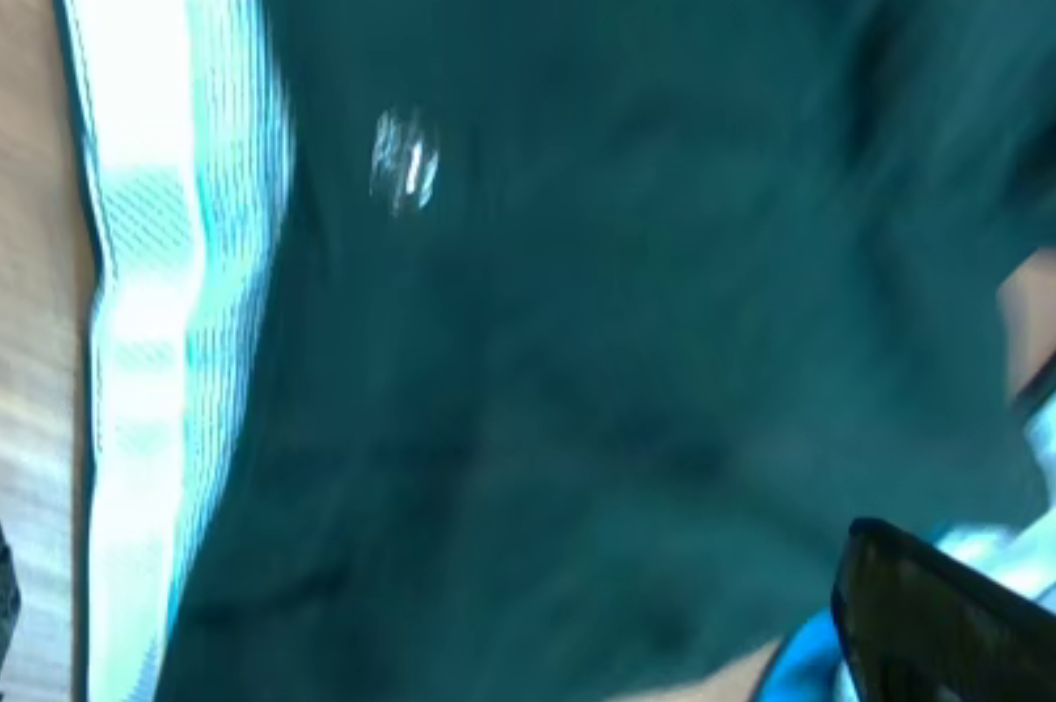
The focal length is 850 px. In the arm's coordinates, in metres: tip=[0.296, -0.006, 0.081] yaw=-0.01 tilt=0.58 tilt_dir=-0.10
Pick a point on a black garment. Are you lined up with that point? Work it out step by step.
Black garment: pixel (729, 9)
Going straight down, the gripper lands at: (160, 225)
Gap right in the picture ~ 0.156 m
Gap up in the picture ~ 0.026 m
Picture right, in the arm's axes = (cos(yaw), sin(yaw)) = (cos(-0.01), sin(-0.01)) = (1.000, -0.010)
Picture up, in the arm's axes = (-sin(yaw), cos(yaw)) = (0.010, 1.000)
Move = gap right * picture right + gap up * picture up = 0.156 * (1.000, -0.010) + 0.026 * (0.010, 1.000) = (0.156, 0.024) m
Target = tip + move = (0.296, -0.006) + (0.156, 0.024) = (0.452, 0.018) m
Length of the move = sqrt(0.156**2 + 0.024**2) = 0.158 m
Lined up (within 0.02 m)? 0.158 >= 0.02, so no
